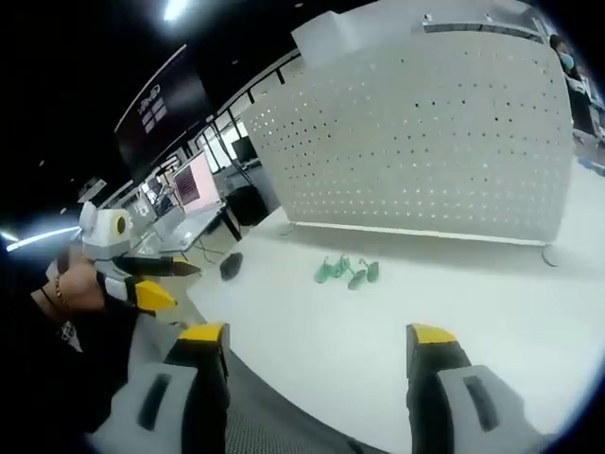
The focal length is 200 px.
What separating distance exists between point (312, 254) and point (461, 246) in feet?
1.064

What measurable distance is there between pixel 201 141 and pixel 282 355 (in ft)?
23.628

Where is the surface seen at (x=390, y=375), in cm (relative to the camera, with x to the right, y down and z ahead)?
(9.4, 18.0, 19.1)

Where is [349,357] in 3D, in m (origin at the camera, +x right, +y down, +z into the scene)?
(0.046, 0.173, 0.234)

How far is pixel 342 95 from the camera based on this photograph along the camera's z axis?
0.941 ft

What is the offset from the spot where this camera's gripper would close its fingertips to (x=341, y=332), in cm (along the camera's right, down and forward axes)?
(2.8, 9.5, 14.6)

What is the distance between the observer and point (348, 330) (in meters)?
0.273

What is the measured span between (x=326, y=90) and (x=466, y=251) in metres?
0.390

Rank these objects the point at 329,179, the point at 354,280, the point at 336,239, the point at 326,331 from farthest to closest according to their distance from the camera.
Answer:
the point at 336,239, the point at 329,179, the point at 354,280, the point at 326,331

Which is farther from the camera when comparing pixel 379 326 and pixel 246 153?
pixel 246 153

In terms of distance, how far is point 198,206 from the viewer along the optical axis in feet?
2.562

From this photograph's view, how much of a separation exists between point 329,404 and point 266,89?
4.863 m

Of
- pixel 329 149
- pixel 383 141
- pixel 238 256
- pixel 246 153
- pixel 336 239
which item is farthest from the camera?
pixel 246 153

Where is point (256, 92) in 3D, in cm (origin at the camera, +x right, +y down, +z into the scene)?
(-136.7, -323.9, 365.4)

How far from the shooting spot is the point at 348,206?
1.479ft

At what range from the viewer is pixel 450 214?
0.312 metres

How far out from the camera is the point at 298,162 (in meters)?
0.447

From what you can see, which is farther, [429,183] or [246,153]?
[246,153]

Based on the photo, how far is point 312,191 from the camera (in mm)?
484

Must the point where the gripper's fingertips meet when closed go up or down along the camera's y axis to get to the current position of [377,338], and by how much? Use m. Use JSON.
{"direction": "down", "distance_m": 0.094}

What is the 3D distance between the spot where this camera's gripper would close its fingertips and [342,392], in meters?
0.164

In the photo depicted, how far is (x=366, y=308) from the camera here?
294 millimetres

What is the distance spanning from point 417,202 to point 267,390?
410 millimetres

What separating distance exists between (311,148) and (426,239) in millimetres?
307

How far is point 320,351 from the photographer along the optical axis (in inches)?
10.14

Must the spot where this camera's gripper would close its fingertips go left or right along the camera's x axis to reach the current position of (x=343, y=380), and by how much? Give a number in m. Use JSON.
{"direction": "right", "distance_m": 0.025}

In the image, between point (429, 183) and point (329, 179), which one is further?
point (329, 179)
